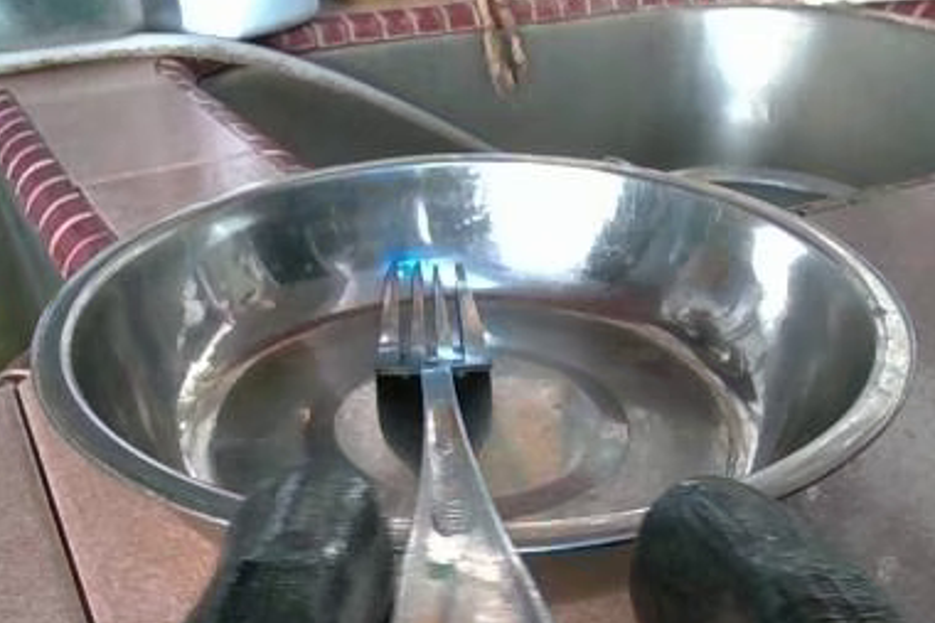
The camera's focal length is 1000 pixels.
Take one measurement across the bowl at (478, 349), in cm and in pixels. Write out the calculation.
Physical size ≈ 14.0 cm
Opposite edges: (48, 312), (906, 386)
Size in the image = √((906 - 48)² + (386 - 312)²) = 861 px
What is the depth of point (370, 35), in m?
0.535
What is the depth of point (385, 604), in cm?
9.7
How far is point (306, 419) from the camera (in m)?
0.194
